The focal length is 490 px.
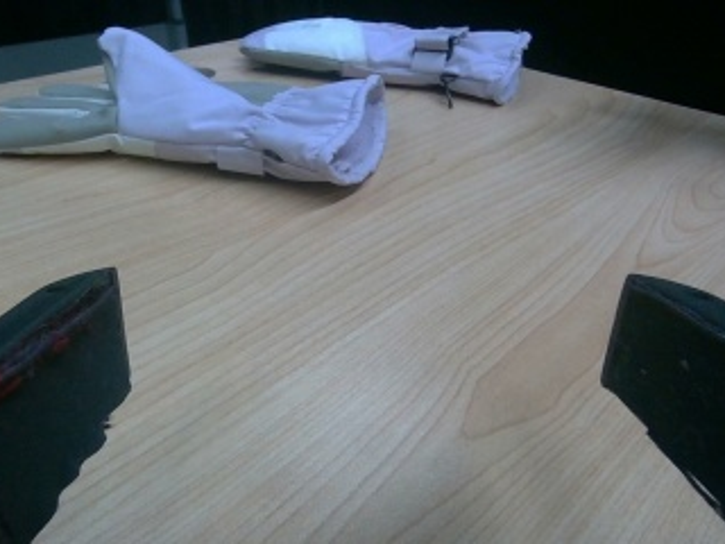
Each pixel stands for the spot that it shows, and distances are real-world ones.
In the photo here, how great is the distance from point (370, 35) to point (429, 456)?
0.36 metres

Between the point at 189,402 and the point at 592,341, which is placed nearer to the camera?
the point at 189,402

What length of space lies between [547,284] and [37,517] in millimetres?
196

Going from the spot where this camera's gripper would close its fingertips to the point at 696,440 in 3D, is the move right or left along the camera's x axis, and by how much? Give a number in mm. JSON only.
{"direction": "right", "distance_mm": 48}

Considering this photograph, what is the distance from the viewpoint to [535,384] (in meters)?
0.17

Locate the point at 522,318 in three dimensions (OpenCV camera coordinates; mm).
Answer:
(61, 18, 195)

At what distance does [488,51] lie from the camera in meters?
0.39

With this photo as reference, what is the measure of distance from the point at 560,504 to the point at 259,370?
0.320 feet

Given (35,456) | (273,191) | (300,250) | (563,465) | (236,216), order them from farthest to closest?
(273,191), (236,216), (300,250), (563,465), (35,456)

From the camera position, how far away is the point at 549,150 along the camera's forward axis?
12.73 inches

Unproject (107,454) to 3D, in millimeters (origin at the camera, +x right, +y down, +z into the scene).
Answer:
(-74, 53, 136)

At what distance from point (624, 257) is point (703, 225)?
0.06m

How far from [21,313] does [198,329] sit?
0.11m

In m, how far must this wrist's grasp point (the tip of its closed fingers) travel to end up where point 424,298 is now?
0.09

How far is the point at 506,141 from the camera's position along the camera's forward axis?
33.2cm

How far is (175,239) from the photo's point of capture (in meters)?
0.23

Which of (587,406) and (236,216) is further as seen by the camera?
(236,216)

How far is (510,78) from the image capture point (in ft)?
1.25

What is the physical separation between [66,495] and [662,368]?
142 mm

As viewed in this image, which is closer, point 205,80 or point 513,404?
point 513,404

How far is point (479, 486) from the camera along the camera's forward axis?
0.14 m

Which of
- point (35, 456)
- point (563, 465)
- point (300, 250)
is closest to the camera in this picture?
point (35, 456)

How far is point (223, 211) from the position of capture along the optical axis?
247 millimetres

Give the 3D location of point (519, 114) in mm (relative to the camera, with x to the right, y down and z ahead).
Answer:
(115, -116, 374)

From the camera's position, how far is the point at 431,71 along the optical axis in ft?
1.28

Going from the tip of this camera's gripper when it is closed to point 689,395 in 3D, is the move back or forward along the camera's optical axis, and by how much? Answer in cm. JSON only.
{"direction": "back", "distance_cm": 3.8}

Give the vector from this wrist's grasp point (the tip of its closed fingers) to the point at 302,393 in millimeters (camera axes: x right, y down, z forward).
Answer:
(-19, 32, 46)
